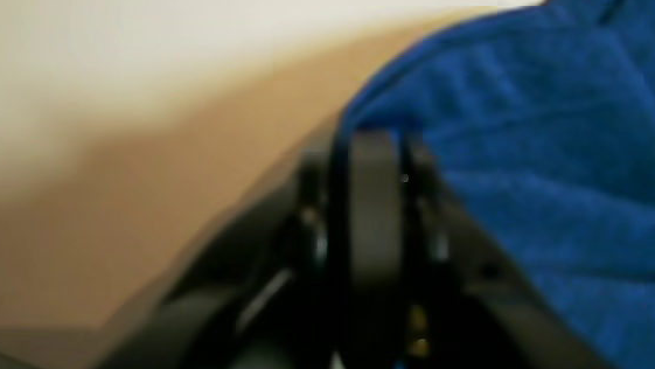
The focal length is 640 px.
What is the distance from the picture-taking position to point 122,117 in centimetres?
16.2

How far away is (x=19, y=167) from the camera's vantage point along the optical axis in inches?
6.38

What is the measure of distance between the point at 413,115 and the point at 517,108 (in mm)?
25

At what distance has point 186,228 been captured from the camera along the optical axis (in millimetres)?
156

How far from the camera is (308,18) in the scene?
16.1cm

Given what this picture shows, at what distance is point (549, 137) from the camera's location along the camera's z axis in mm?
152

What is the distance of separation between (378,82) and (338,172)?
0.04 m

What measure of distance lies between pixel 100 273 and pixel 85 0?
6.9cm

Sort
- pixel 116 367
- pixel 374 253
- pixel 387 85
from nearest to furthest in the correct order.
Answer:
pixel 116 367
pixel 374 253
pixel 387 85

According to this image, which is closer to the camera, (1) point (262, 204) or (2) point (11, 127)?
(1) point (262, 204)

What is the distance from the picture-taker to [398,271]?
3.85 inches

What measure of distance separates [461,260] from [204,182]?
87 millimetres

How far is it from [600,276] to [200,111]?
0.11m

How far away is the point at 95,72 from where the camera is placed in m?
0.16

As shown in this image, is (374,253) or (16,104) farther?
(16,104)

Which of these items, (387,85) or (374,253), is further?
(387,85)

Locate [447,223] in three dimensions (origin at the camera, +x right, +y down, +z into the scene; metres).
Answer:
(0.018, 0.006, 0.095)

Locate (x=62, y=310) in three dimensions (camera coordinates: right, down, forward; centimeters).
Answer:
(-6.4, 3.1, 15.6)

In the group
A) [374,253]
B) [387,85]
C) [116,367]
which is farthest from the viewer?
[387,85]

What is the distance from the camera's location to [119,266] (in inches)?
6.16

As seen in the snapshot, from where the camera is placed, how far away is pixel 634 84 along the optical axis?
151mm

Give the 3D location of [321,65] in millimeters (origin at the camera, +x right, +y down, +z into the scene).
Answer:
(-1, -29, 159)
